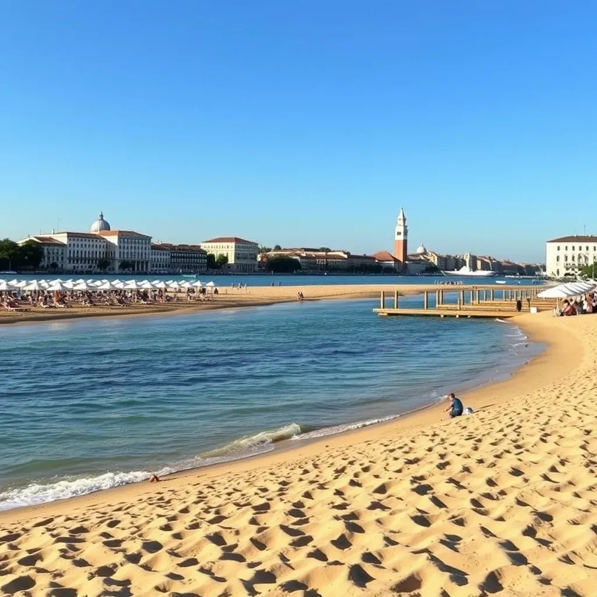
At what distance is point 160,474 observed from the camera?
8.23 meters

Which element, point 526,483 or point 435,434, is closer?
point 526,483

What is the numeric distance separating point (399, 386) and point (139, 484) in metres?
8.74

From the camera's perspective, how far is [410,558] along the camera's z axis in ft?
11.7

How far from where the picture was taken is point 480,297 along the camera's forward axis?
247ft

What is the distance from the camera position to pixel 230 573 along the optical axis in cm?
361

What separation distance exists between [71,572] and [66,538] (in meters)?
1.00

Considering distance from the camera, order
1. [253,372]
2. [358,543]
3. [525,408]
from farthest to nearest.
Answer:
[253,372] → [525,408] → [358,543]

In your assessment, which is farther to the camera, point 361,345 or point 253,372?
point 361,345

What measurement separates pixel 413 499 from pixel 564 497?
3.43 ft

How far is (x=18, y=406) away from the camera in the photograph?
1305cm

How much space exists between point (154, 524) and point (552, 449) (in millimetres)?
3730

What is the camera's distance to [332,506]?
16.1 feet

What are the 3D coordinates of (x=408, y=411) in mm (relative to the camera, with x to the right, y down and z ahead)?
(2033, 2087, 12164)

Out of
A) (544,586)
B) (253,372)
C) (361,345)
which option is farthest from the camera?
(361,345)

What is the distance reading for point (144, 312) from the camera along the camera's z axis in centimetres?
4322

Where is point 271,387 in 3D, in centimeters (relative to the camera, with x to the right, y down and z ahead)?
(-62, 209, 1538)

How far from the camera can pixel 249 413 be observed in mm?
12227

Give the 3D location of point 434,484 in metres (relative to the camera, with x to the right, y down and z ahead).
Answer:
(1.09, 1.49, 5.27)

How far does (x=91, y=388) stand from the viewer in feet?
50.6

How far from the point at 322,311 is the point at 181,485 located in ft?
138

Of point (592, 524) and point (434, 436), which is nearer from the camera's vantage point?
point (592, 524)

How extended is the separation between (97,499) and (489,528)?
15.1 feet
